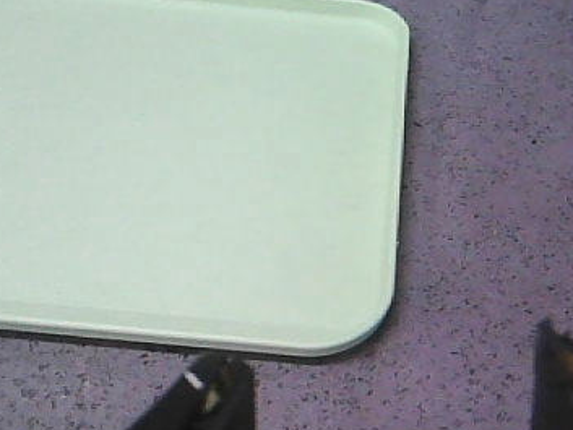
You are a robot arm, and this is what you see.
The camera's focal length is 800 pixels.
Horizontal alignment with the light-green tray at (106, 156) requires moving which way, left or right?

left

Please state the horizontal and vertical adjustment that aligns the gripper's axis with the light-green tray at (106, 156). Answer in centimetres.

left by 13.8 / down by 5.5

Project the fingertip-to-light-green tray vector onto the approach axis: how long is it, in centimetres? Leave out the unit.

27.9

